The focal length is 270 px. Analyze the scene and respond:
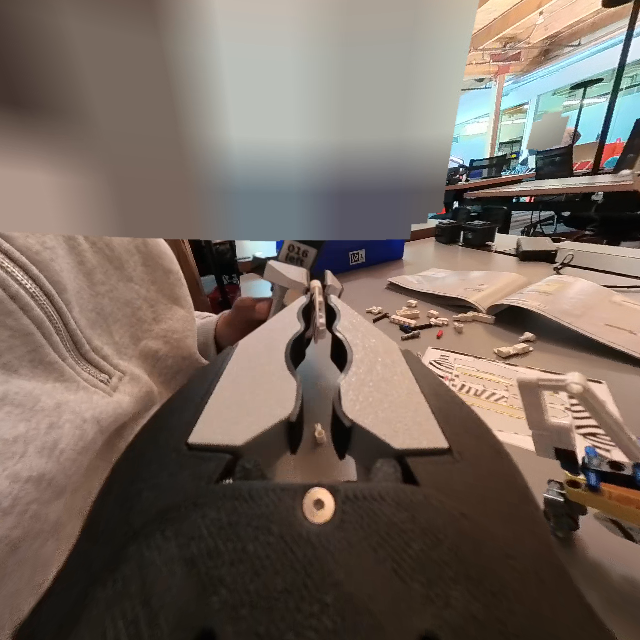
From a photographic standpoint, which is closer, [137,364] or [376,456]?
[376,456]

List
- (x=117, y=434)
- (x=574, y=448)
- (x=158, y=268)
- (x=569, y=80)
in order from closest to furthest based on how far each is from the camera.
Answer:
(x=574, y=448), (x=117, y=434), (x=158, y=268), (x=569, y=80)

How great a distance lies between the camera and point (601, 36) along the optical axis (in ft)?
13.64

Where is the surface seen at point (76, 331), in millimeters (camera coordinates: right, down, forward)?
(-153, 7, 168)

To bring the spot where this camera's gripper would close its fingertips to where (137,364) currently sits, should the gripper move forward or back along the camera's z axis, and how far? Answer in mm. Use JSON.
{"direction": "forward", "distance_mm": 65}

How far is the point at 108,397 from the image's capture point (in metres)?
0.17

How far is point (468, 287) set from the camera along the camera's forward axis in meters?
0.41

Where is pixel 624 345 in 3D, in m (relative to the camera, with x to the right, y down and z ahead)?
(0.292, 0.025, 0.257)

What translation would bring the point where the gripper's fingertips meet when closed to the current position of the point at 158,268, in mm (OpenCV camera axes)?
(-148, -33, 93)

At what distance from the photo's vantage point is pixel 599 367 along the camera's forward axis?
250mm

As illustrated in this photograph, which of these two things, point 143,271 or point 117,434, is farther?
point 143,271

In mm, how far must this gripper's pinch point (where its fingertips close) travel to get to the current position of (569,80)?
7476

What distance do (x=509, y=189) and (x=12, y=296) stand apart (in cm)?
249.4

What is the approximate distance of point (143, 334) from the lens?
0.23 metres

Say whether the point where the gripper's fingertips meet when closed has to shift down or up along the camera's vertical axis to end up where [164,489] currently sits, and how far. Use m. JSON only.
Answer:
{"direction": "down", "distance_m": 0.050}

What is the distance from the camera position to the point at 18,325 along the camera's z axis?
0.14 metres

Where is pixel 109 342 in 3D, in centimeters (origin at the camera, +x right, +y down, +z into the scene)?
(-15.5, 1.7, 19.7)

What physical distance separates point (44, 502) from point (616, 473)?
0.814 ft

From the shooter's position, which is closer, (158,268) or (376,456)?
(376,456)

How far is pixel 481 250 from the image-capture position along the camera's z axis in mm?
653

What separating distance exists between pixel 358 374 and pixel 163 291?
231mm

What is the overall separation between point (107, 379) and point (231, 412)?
6.43 inches

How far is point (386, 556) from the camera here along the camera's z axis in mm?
44

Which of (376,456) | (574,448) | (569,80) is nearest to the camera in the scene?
(376,456)

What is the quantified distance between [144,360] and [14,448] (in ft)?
0.37

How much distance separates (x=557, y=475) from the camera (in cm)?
16.9

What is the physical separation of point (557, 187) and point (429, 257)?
1507mm
